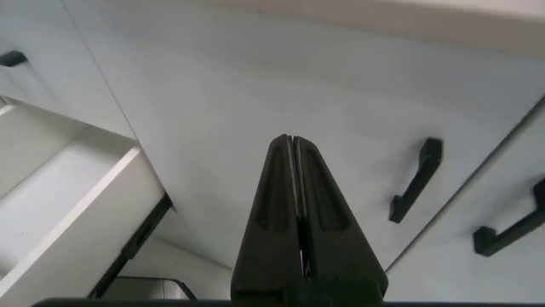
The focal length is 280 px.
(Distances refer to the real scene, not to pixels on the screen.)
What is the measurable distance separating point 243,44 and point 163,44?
0.081m

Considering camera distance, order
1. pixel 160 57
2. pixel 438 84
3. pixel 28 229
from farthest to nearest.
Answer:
pixel 28 229, pixel 160 57, pixel 438 84

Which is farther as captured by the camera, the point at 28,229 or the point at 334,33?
the point at 28,229

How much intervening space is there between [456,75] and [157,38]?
231 millimetres

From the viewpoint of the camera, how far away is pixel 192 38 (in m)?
0.225

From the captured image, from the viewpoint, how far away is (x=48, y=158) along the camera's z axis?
590 mm

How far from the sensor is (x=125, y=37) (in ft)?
0.834

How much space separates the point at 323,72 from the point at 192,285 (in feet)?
2.405

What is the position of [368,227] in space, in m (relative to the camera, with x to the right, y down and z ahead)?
(0.118, 0.092, 0.336)

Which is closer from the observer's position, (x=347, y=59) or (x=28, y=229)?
(x=347, y=59)

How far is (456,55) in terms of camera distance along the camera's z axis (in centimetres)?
16.7

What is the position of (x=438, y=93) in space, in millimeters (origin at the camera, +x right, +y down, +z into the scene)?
(114, -39, 187)

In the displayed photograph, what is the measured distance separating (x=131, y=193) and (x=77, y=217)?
8.8 centimetres

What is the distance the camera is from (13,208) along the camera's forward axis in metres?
0.516

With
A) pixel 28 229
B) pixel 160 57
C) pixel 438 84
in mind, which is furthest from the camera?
pixel 28 229

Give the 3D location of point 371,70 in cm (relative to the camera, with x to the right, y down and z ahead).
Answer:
(7.1, -5.7, 19.5)

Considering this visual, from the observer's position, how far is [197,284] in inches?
29.45

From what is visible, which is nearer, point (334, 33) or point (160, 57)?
point (334, 33)

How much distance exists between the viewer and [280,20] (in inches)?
7.42

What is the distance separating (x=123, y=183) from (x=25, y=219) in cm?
24.2

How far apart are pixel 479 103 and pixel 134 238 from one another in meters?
0.518

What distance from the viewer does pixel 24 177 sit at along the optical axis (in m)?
0.571

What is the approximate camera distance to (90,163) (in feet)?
1.897
